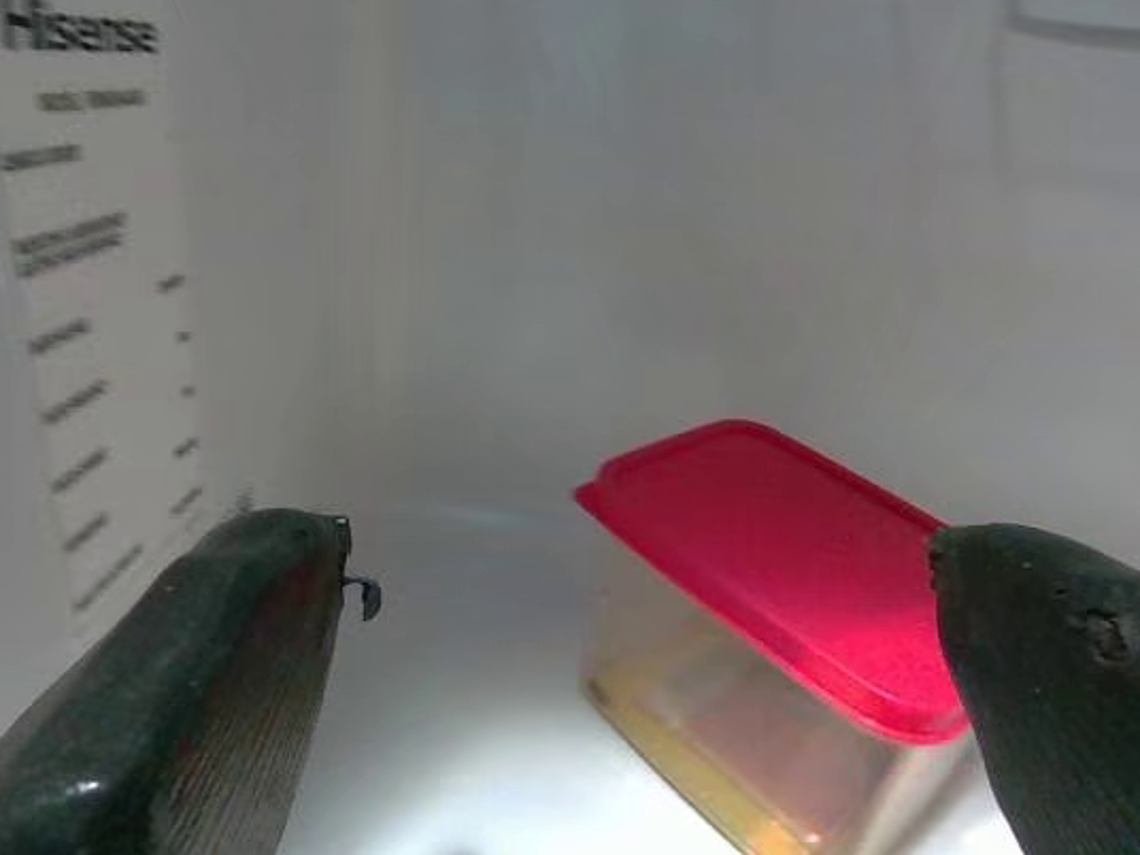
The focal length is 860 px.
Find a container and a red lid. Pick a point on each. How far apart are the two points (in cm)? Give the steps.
Container: at (768, 660), depth ≈ 16.7 cm
Red lid: at (777, 537), depth ≈ 18.7 cm
Offset across the image ≈ 2.3 cm
Depth offset = 18.7 − 16.7 = 2.0 cm
Straight-line distance = √(offset across the image² + depth offset²) = √(2.3² + 2.0²) = 3.0 cm
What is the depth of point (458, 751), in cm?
20.8
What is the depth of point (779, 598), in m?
0.169
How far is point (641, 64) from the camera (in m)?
0.217
